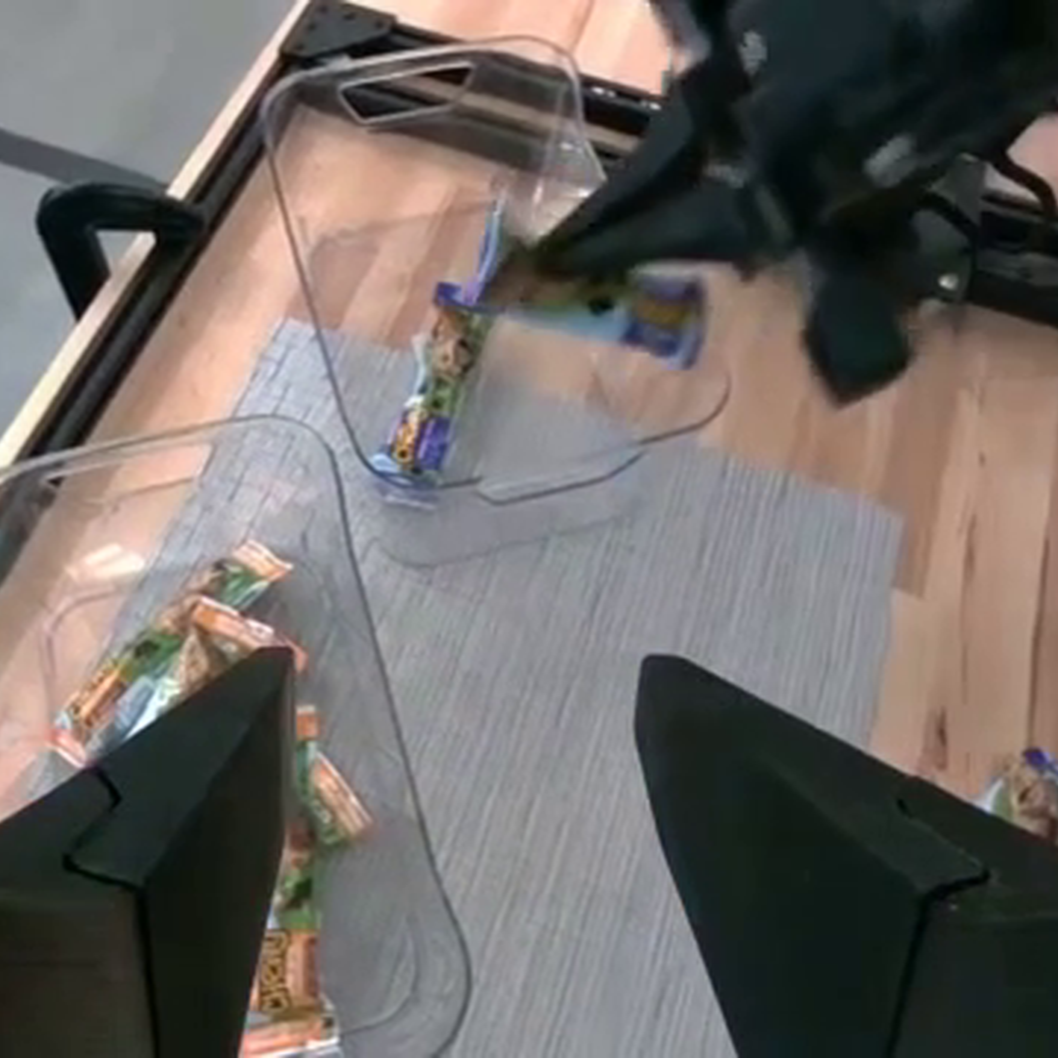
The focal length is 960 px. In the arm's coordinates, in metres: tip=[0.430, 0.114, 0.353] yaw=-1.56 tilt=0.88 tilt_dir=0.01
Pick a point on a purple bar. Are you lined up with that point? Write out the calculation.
Purple bar: at (436, 389)
Where the gripper would land if lowered straight down: (423, 986)
Gap right in the image ~ 0.009 m
Gap up in the image ~ 0.293 m
Image right, in the arm's axes = (cos(yaw), sin(yaw)) = (cos(-1.56), sin(-1.56)) = (0.011, -1.000)
Image up, in the arm's axes = (-sin(yaw), cos(yaw)) = (1.000, 0.011)
Move = gap right * image right + gap up * image up = 0.009 * (0.011, -1.000) + 0.293 * (1.000, 0.011) = (0.293, -0.006) m
New position = tip + move = (0.430, 0.114) + (0.293, -0.006) = (0.723, 0.108) m
Length of the move = sqrt(0.293**2 + (-0.006)**2) = 0.293 m
Lined up (within 0.02 m)? 0.293 >= 0.02, so no
